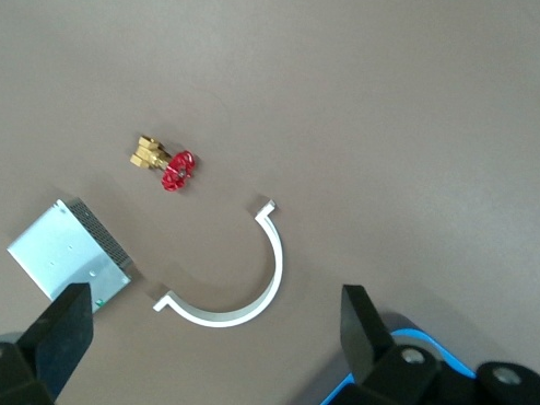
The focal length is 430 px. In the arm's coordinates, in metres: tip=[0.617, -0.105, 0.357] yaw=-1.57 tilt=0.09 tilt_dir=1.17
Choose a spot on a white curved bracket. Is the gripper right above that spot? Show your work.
White curved bracket: at (219, 320)
Where the gripper would land: (259, 181)
Gap right in the picture ≈ -0.051 m
Gap up in the picture ≈ -0.169 m
Picture right, in the arm's axes = (cos(yaw), sin(yaw)) = (cos(-1.57), sin(-1.57)) = (0.001, -1.000)
Picture up, in the arm's axes = (-sin(yaw), cos(yaw)) = (1.000, 0.001)
Move = gap right × picture right + gap up × picture up = -0.051 × (0.001, -1.000) + (-0.169) × (1.000, 0.001) = (-0.169, 0.051) m
Goal = tip + move = (0.617, -0.105) + (-0.169, 0.051) = (0.448, -0.054) m
Distance to move = √((-0.169)² + 0.051²) = 0.177 m
Lined up (within 0.02 m)? 0.177 ≥ 0.02, so no
